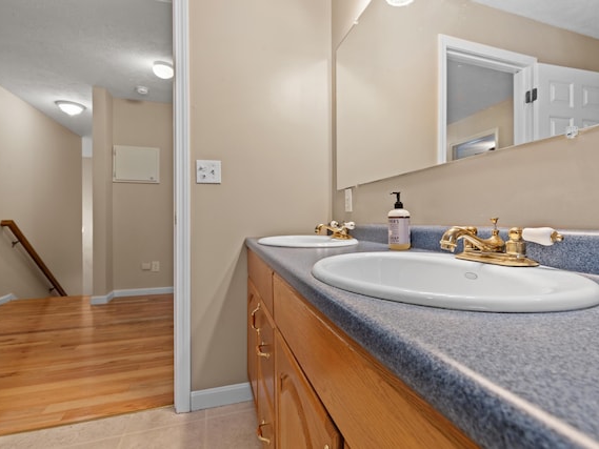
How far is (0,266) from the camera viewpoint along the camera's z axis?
3456 millimetres

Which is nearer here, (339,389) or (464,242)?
(339,389)

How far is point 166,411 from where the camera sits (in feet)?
4.91

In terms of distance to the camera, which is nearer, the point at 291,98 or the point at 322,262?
the point at 322,262

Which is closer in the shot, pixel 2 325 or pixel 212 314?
pixel 212 314

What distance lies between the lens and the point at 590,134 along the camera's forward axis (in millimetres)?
581

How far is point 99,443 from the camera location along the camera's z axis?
51.5 inches

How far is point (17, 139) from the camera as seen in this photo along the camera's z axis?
374cm

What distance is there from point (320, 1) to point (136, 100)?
286cm

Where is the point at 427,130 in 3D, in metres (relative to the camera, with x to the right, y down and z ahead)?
(0.44, -0.32, 1.05)

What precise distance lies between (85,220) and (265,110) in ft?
20.1

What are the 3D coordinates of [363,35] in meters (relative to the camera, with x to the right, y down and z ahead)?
(0.30, -0.88, 1.43)

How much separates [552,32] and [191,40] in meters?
1.41

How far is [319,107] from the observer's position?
170 centimetres

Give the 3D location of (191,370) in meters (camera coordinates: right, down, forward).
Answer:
(-0.51, 0.69, 1.49)

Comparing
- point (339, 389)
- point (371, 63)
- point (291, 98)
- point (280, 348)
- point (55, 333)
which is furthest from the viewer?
point (55, 333)

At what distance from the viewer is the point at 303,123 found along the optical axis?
5.48ft

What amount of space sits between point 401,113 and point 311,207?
0.69 meters

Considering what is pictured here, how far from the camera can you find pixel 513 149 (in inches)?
28.8

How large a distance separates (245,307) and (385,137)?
3.40ft

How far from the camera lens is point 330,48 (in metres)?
1.73

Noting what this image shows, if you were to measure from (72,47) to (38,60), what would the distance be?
1.70ft

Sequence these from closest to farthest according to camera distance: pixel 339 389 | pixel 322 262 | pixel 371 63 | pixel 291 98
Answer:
pixel 339 389 → pixel 322 262 → pixel 371 63 → pixel 291 98
